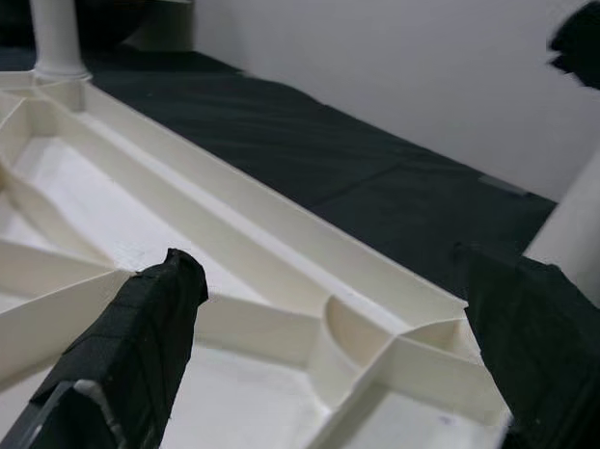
**I'm trying to figure out how much farther back pixel (11, 155) is than pixel (43, 261). Any idea? Round it.**
0.09 meters.

**Give me the depth of pixel (547, 278). Round it.**
0.08 meters.

**Please identify which of pixel (210, 234) and pixel (490, 356) is nearest the camera.**
Pixel (490, 356).

**How far away from the viewer does pixel (346, 245) sit? Round it.**
0.24 meters.

**is pixel (361, 376) closer than 0.4 meters to the camera**
Yes.

**Taking depth into account, what's the distance between pixel (547, 278) and pixel (11, 155)? Round it.**
0.33 meters.

